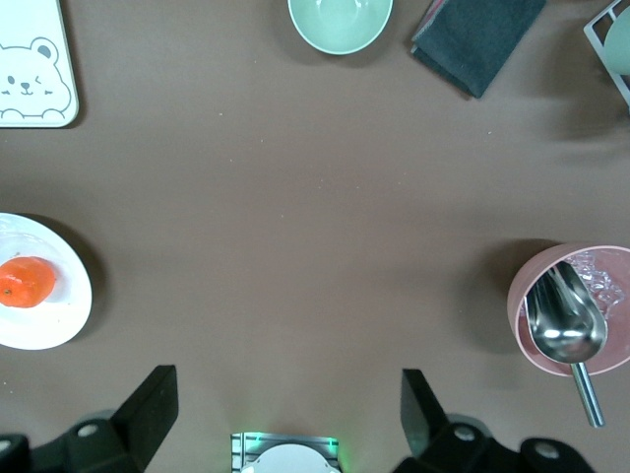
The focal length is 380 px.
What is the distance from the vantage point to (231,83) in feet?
1.686

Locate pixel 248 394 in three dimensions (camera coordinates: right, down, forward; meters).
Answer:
(-0.121, 0.274, 0.665)

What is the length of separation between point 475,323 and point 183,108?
556 mm

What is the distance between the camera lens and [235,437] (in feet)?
2.276

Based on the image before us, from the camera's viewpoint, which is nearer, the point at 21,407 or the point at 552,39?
the point at 552,39

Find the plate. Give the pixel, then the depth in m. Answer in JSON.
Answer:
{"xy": [44, 330], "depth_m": 0.602}

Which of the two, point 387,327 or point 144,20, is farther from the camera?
point 387,327

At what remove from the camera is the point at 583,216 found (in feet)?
1.861

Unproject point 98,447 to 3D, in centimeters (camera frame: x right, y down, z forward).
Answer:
(-5.7, 5.5, 9.8)

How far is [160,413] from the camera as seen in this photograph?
0.133 meters

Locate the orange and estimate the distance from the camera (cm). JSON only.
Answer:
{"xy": [25, 281], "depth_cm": 53.8}

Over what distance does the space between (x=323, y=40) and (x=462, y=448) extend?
19.47 inches

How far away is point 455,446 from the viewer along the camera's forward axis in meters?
0.099

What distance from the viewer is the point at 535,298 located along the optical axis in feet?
1.784

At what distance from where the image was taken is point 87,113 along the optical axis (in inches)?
20.69

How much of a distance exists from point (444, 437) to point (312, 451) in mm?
670

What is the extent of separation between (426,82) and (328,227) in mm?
243

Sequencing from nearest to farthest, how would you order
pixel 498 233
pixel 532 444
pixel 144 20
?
pixel 532 444 < pixel 144 20 < pixel 498 233

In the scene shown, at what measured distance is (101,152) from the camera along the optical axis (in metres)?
0.542
